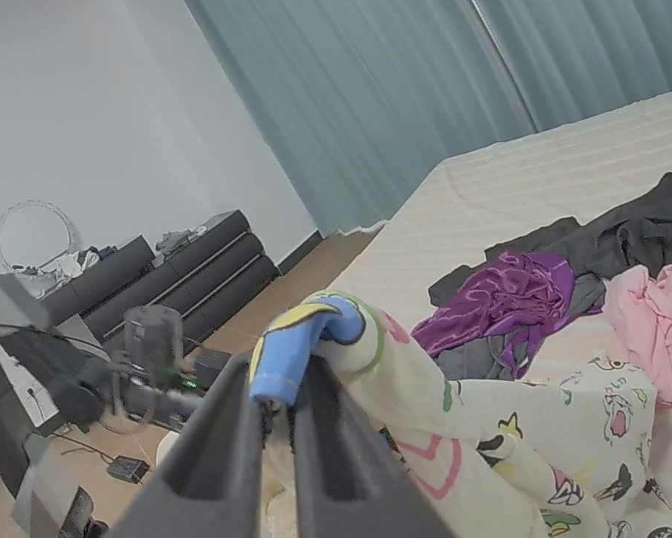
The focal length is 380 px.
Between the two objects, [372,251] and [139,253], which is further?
[139,253]

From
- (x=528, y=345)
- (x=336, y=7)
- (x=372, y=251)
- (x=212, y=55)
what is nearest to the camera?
(x=528, y=345)

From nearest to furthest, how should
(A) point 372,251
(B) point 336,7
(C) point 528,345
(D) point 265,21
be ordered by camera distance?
(C) point 528,345 → (A) point 372,251 → (B) point 336,7 → (D) point 265,21

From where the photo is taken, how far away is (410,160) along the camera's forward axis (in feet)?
6.435

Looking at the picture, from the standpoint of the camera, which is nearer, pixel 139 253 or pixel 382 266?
pixel 382 266

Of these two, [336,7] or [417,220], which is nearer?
[417,220]

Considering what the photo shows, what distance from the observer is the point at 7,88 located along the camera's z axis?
1.664 m

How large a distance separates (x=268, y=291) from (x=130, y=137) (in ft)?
4.614

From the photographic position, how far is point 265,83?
2180 millimetres

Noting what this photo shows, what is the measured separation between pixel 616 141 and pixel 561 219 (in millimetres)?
387

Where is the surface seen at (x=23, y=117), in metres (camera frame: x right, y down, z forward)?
(-1.969, -0.843, 1.766)

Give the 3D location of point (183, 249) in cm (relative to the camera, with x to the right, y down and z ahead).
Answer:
(-92.2, -8.9, 222.2)

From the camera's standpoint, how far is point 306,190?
263.1 centimetres

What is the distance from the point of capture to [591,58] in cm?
116.3

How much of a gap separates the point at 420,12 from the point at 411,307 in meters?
1.284

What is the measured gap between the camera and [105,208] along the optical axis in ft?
7.098

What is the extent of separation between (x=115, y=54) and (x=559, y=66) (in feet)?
8.885

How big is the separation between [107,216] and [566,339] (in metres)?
2.453

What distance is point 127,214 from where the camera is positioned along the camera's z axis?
7.400 feet

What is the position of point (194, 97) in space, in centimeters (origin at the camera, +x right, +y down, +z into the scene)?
(-91.5, -108.5, 218.0)

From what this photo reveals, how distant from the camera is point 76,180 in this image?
2.028m

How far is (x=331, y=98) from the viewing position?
6.501ft

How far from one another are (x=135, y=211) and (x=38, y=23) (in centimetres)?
154.1
